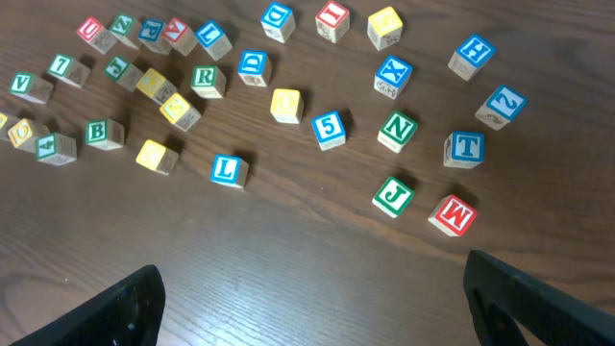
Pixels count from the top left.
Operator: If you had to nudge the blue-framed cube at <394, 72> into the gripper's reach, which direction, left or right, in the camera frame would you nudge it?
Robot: left
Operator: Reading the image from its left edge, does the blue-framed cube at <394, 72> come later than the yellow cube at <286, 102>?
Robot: yes
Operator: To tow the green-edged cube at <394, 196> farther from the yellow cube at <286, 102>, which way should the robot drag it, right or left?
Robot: right
